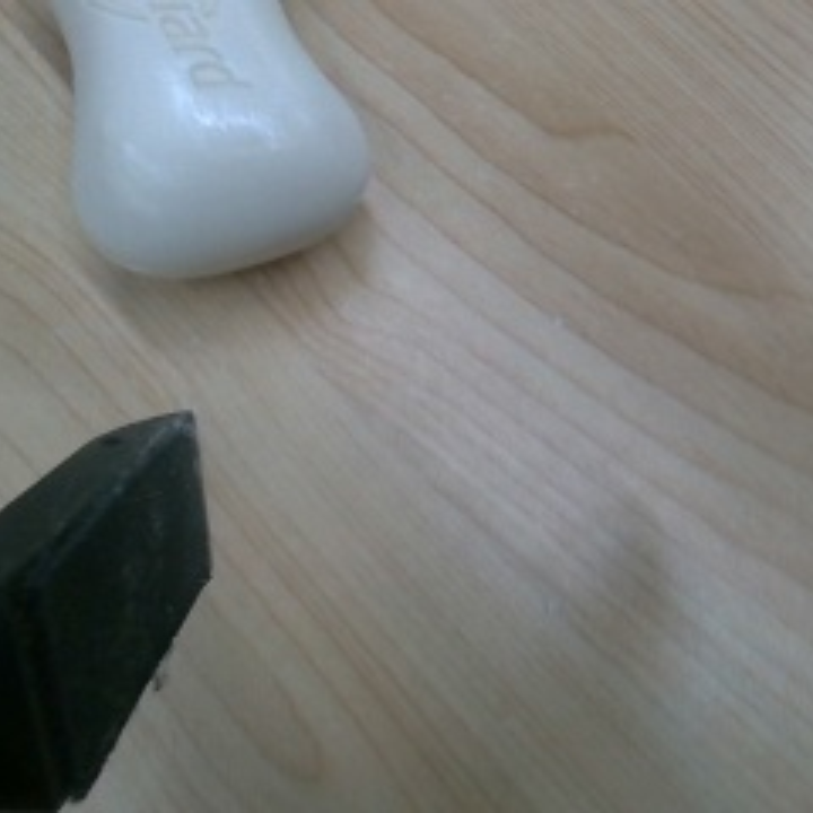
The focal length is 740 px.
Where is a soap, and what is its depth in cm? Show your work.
Position in the image: (204, 133)
Edge pixels: (72, 138), (364, 138)
Span in pixels = 364 - 72 = 292 px
True span ≈ 4.9 cm
Depth = focal length × true span / span in pixels = 740 × 4.9 / 292 = 12.4 cm
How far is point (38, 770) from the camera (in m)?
0.06
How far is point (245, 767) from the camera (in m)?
0.12
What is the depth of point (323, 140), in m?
0.13
